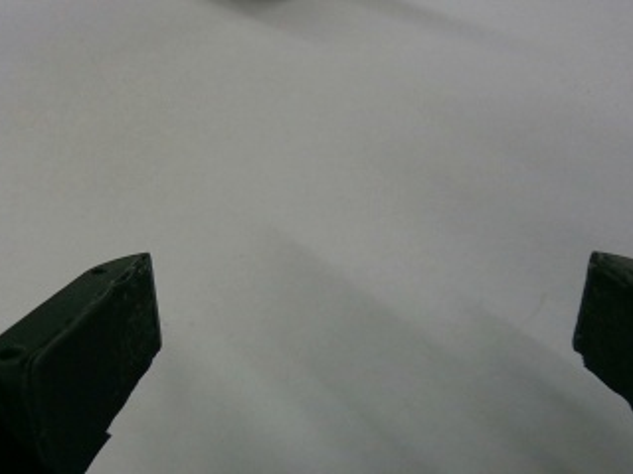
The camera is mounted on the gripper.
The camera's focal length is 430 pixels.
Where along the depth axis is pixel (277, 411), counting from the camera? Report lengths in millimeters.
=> 121 mm
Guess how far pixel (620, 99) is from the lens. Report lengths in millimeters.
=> 153 mm
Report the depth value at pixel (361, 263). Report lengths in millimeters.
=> 139 mm
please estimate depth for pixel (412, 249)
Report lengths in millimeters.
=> 139 mm
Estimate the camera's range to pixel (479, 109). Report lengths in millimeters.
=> 162 mm
